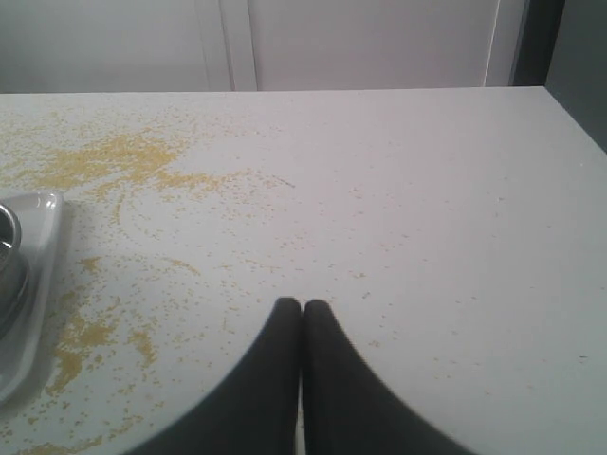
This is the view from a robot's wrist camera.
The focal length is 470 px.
As the crow flies, the tray @ (38, 246) to the spot at (367, 191) is 0.317 meters.
The spot at (367, 191) lies at roughly 0.490 meters from the camera.
From the viewpoint of this photo, the tray @ (38, 246) is 0.426 meters away.
Relative to the camera, the spot at (239, 160) sits at a depth of 0.555 meters.
In the comparison between the spot at (468, 186) and the spot at (41, 330), the closer to the camera is the spot at (41, 330).
Relative to the camera, the spot at (397, 330) sits at a depth of 0.340 meters.
